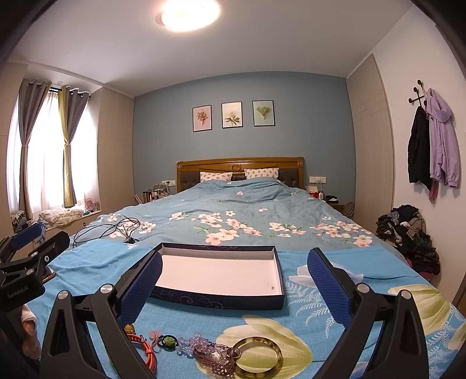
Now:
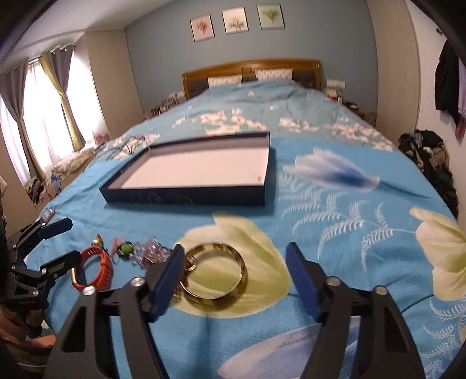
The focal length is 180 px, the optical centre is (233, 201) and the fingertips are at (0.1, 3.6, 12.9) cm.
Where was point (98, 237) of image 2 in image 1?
[130, 326]
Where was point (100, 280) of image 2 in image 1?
[150, 365]
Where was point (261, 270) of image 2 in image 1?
[290, 351]
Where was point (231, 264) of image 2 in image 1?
[268, 350]
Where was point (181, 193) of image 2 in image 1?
[213, 298]
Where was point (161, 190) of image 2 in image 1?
[194, 294]
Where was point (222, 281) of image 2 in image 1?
[264, 362]
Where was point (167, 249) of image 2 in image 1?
[217, 345]
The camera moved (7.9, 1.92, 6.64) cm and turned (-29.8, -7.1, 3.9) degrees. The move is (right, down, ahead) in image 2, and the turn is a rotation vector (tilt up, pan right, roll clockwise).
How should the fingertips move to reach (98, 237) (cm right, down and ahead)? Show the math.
In image 1: (130, 326)
Lens distortion: too large to triangulate
Estimated depth ≈ 20.0 cm
Right of the camera ≈ -19.6 cm
Down from the camera ≈ 5.1 cm
Offset = (right, down, depth) - fingertips = (-19.6, 5.1, 20.0) - (0.1, 3.6, 12.9) = (-19.7, 1.5, 7.1) cm
Would closing now pinch that exact spot? no
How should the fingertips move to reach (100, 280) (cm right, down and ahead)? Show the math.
In image 1: (150, 365)
Lens distortion: too large to triangulate
Estimated depth ≈ 13.8 cm
Right of the camera ≈ -14.3 cm
Down from the camera ≈ 8.4 cm
Offset = (right, down, depth) - fingertips = (-14.3, 8.4, 13.8) - (0.1, 3.6, 12.9) = (-14.4, 4.8, 0.9) cm
Would closing now pinch that exact spot? no
